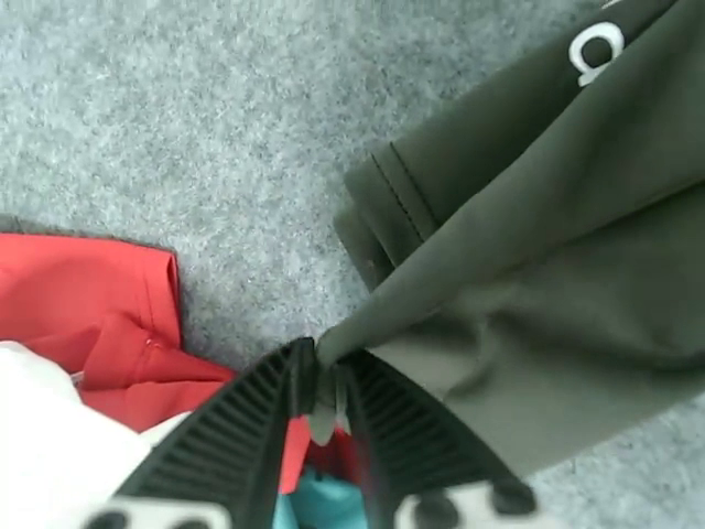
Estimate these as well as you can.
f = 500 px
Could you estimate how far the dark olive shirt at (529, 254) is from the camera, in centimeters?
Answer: 13.6 centimeters
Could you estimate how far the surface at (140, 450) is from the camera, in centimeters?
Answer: 13.1 centimeters
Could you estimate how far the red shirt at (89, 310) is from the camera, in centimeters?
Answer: 19.1 centimeters
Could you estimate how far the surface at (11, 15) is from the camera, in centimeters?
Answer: 18.2 centimeters
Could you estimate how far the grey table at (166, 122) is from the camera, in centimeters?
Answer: 17.5 centimeters
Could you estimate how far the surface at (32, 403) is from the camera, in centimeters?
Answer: 14.0 centimeters
